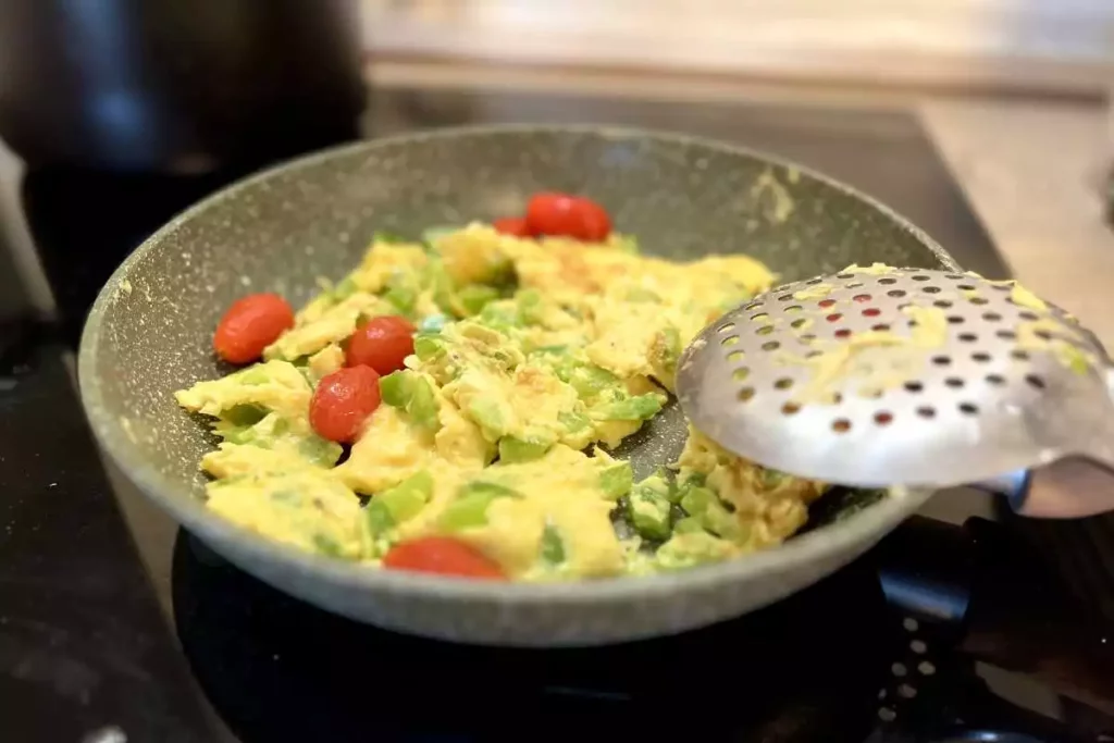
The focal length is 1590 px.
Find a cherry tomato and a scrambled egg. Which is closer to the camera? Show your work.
Cherry tomato: pixel (442, 558), depth ~ 38.6 cm
Scrambled egg: pixel (502, 416), depth ~ 43.5 cm
Comparison: 38.6 < 43.5
Answer: cherry tomato
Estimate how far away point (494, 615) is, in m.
0.351
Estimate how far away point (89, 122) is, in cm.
57.3
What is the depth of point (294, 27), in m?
0.581
